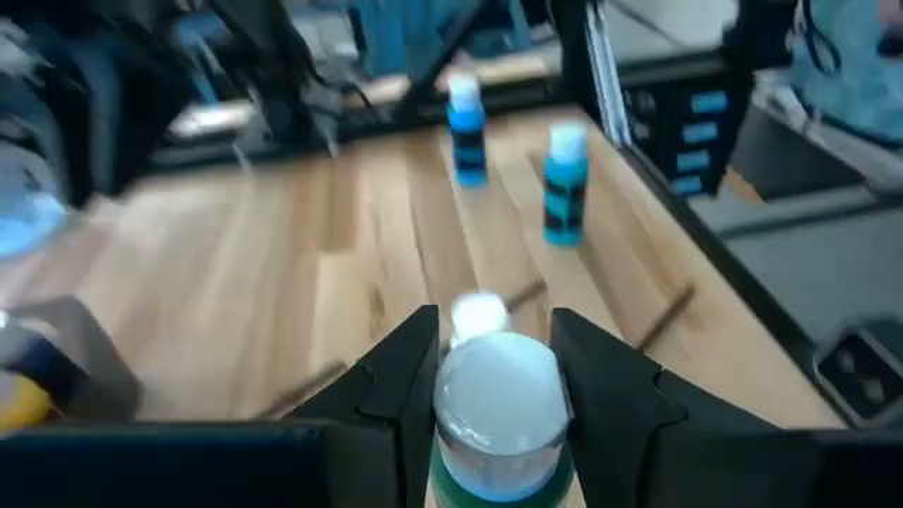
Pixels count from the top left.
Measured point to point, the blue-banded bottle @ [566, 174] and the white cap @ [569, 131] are 1.2 in apart.
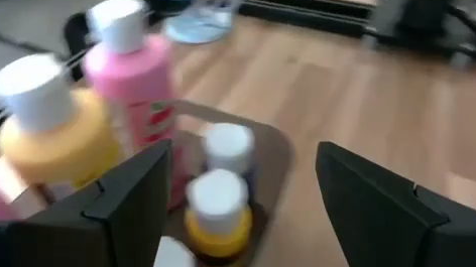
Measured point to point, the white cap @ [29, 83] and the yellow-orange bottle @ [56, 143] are 1.1 in apart.
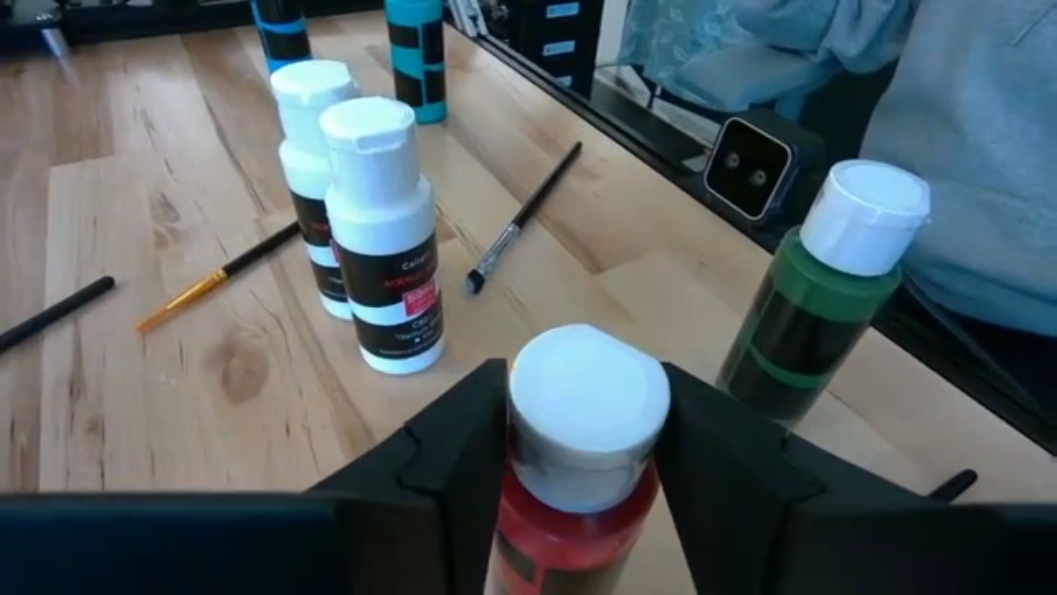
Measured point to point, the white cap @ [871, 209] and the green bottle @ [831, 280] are 0.9 in apart.
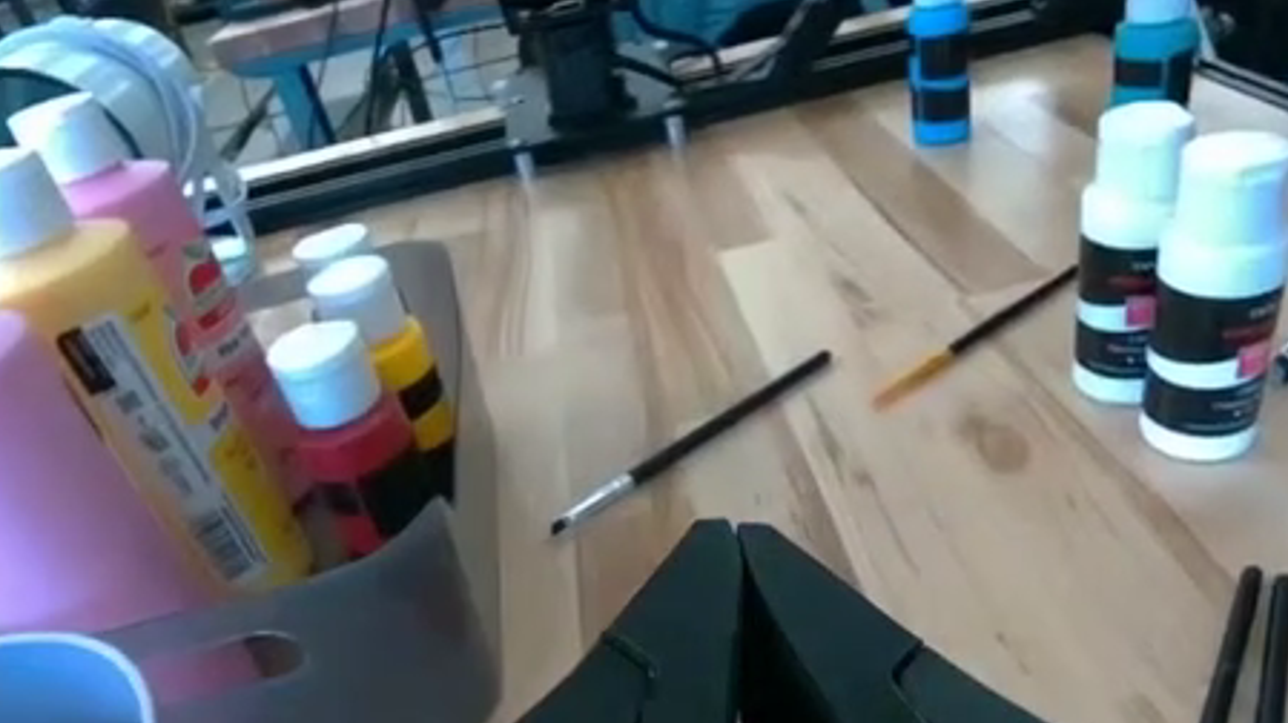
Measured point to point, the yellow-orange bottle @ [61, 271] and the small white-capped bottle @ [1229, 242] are 12.6 in apart.
